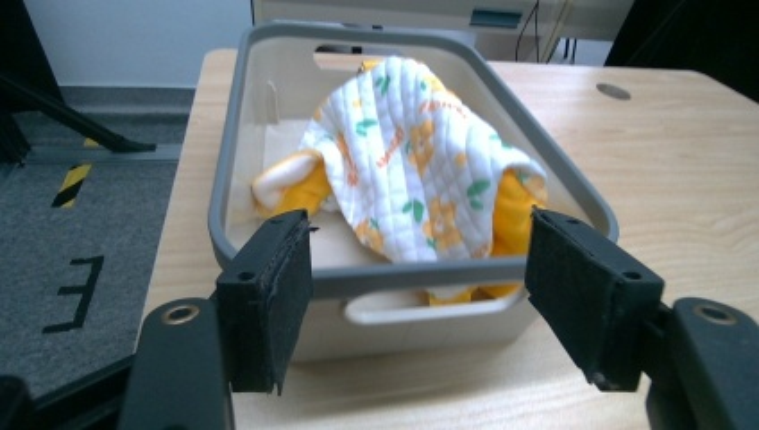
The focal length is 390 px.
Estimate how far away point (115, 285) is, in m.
0.899
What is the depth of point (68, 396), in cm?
5.8
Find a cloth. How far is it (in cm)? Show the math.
Location: (435, 189)
Edge pixels: (377, 252), (438, 81)
Size in the image = √((438 - 377)² + (252 - 81)²) = 182 px
True size ≈ 10.7 cm
Distance from the camera = focal length × true size / size in the image = 390 × 10.7 / 182 = 22.9 cm
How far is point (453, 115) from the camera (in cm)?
21.0
